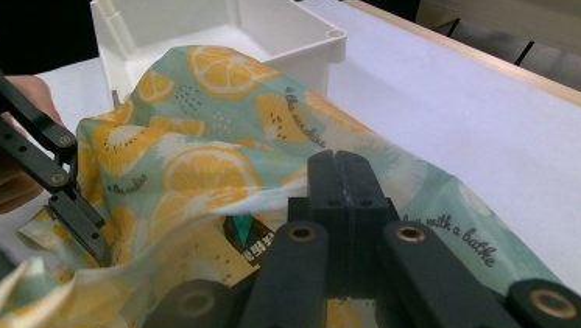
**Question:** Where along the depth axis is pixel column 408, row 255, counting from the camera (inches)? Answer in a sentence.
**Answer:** Looking through the camera, pixel column 408, row 255 is about 2.5 inches away.

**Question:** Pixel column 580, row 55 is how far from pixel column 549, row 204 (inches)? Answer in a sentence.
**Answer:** From pixel column 549, row 204 to pixel column 580, row 55 it is 50.7 inches.

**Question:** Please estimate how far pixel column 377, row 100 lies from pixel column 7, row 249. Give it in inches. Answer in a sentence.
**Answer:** Pixel column 377, row 100 and pixel column 7, row 249 sit about 13.5 inches from each other.

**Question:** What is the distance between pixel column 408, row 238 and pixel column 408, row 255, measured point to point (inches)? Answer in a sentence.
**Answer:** From pixel column 408, row 238 to pixel column 408, row 255 it is 0.3 inches.

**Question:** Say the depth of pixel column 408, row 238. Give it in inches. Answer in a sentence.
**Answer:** Seen from the camera, pixel column 408, row 238 lies at a depth of 2.7 inches.

